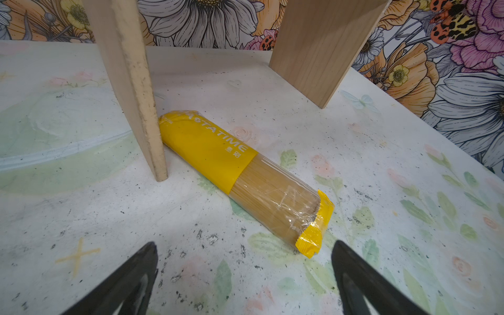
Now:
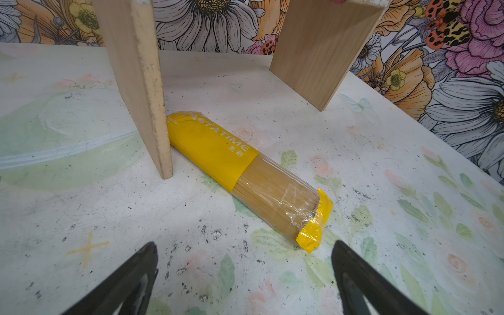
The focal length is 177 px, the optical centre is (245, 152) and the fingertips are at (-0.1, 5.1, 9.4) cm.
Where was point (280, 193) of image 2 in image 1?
[279, 195]
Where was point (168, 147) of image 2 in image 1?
[162, 148]
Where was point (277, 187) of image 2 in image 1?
[276, 189]
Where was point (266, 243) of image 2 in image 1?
[264, 248]
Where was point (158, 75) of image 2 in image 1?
[146, 74]
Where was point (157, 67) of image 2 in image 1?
[144, 65]
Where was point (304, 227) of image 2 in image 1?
[304, 232]
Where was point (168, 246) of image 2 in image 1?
[162, 252]
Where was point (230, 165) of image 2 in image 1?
[227, 167]
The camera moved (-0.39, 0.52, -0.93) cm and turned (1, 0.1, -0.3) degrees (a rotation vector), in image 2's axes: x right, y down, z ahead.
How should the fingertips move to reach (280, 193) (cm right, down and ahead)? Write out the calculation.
Match in image 1: (279, 195)
Lens distortion: small
Without the rotation = (279, 195) rotated by (-1, -0.1, 0.3) degrees = (279, 198)
Parallax in y = 198 - 193 = 5 px, too small to triangulate
Depth by eye: about 22.5 cm
Right of the camera: about 4.4 cm
Down from the camera: about 4.9 cm
From the fingertips = (right, down, depth) - fingertips = (4.4, 4.9, 22.5) - (-0.1, 5.1, 9.4) = (4.5, -0.2, 13.1) cm
Between the fingers? no
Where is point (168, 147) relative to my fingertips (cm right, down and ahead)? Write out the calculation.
Match in image 1: (162, 148)
Lens distortion: small
Without the rotation = (162, 148) rotated by (-1, -0.1, 0.3) degrees = (162, 151)
Parallax in x = 162 - 168 = -6 px, too small to triangulate
Depth by eye: about 20.0 cm
Right of the camera = (x - centre x) * depth / focal length = (168 - 245) * 20.0 / 177 = -8.7 cm
Down from the camera = (y - centre y) * depth / focal length = (147 - 152) * 20.0 / 177 = -0.6 cm
From the fingertips = (right, down, depth) - fingertips = (-8.7, -0.6, 20.0) - (-0.1, 5.1, 9.4) = (-8.6, -5.7, 10.6) cm
Between the fingers? no
